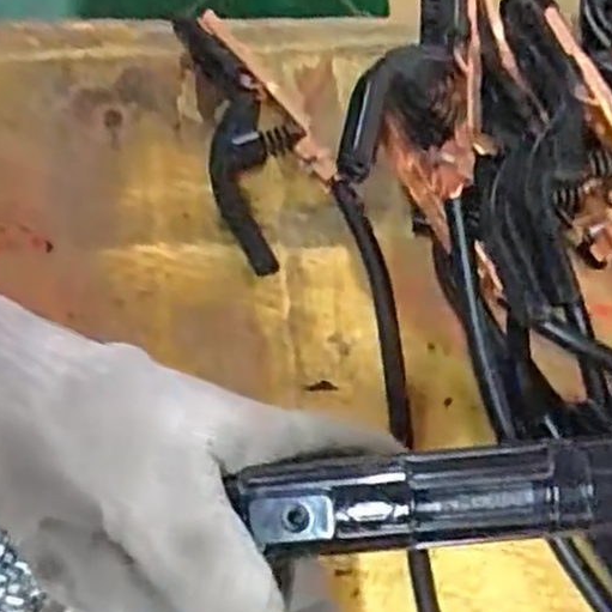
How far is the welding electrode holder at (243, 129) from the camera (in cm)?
39.5
